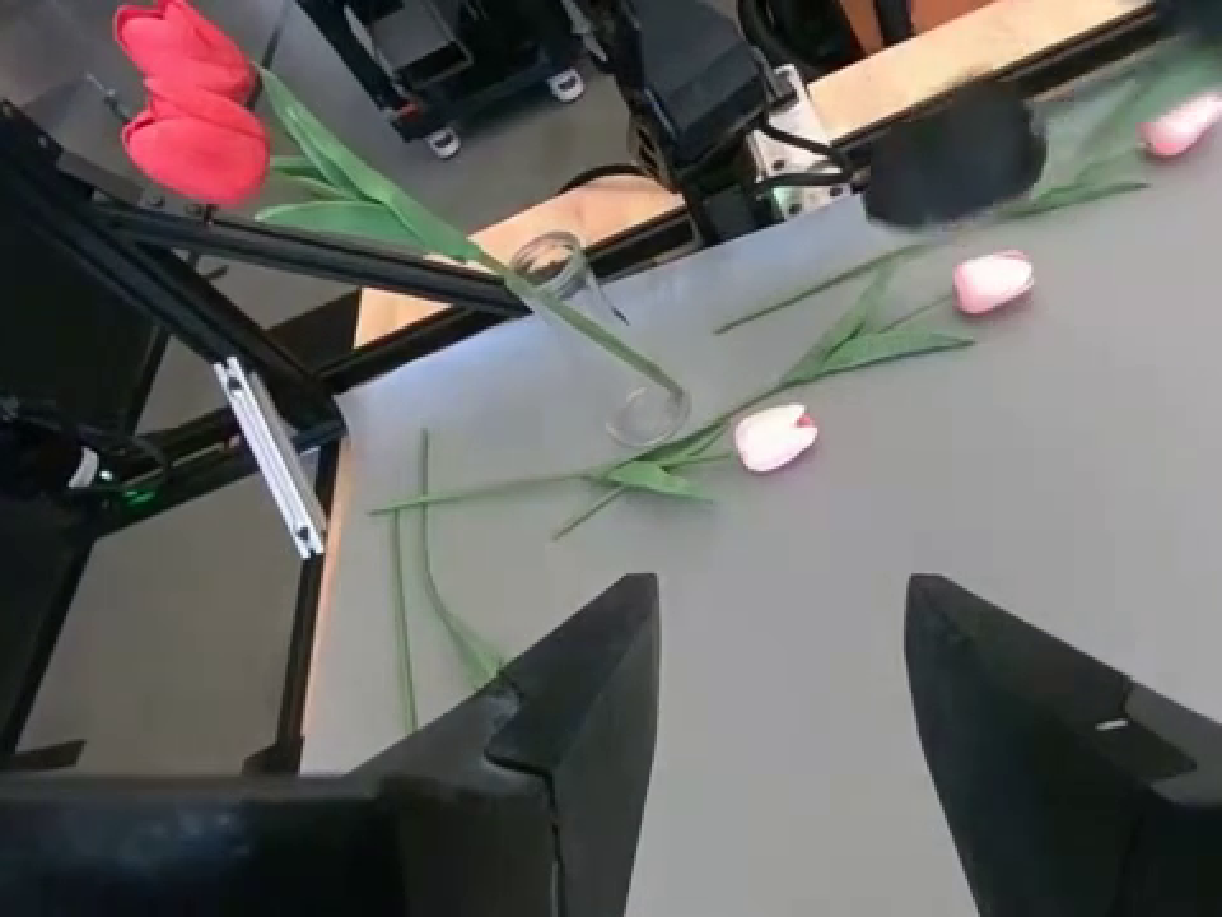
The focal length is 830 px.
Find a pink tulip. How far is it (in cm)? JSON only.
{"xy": [777, 431], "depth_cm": 47.6}
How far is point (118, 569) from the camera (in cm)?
67.3
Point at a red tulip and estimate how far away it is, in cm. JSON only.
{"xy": [194, 141], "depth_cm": 30.0}
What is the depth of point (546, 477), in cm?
54.5
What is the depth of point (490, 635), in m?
0.50
